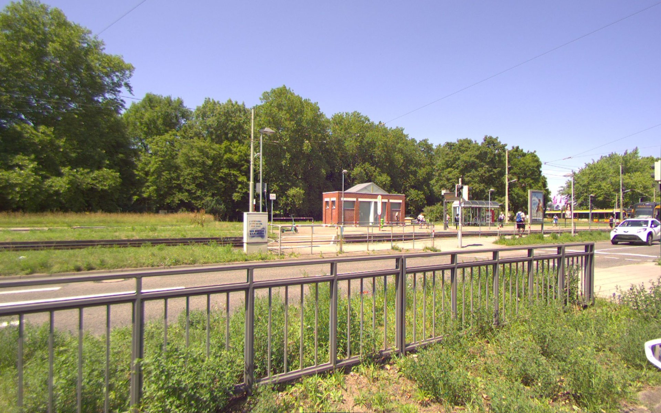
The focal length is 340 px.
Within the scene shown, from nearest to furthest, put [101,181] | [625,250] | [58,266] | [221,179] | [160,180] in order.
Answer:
[58,266]
[625,250]
[101,181]
[160,180]
[221,179]

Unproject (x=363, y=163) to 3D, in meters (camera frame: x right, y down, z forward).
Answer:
(5.99, -8.63, 67.27)

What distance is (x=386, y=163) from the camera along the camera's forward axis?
72360 mm

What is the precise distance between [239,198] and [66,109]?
23.0 meters

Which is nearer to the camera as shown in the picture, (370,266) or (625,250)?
(370,266)

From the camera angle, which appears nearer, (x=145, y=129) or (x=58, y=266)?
(x=58, y=266)

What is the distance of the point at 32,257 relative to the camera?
8567mm

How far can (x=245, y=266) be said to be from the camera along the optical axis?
998 cm

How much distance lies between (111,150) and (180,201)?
34.7ft

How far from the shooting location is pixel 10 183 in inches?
1182

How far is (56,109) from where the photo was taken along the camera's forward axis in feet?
121

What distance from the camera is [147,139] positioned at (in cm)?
5980

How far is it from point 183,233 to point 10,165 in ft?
86.8

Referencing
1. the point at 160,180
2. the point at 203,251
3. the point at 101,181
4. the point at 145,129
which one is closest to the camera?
the point at 203,251

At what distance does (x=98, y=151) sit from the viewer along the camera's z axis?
127 feet

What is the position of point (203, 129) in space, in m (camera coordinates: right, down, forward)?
(-22.03, -13.04, 57.79)

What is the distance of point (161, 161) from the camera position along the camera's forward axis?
48.8m

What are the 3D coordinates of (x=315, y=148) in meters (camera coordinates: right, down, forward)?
(-3.22, -10.95, 63.29)

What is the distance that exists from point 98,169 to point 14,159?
6.60 metres

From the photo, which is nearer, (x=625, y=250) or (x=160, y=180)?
(x=625, y=250)

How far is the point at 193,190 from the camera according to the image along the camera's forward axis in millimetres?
47015

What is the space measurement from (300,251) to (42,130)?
3685cm

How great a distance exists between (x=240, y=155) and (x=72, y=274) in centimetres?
4417
